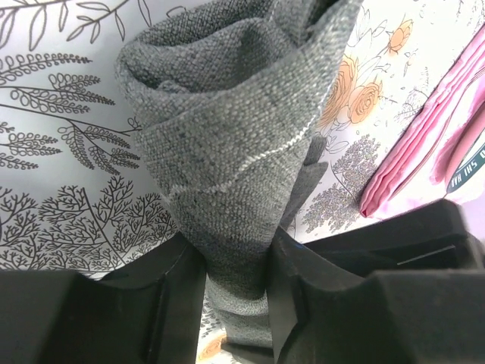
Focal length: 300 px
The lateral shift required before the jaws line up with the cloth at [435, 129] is 0.17 m to the right.
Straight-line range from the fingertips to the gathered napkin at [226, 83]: 0.08 m.
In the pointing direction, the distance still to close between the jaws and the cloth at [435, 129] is 0.12 m.
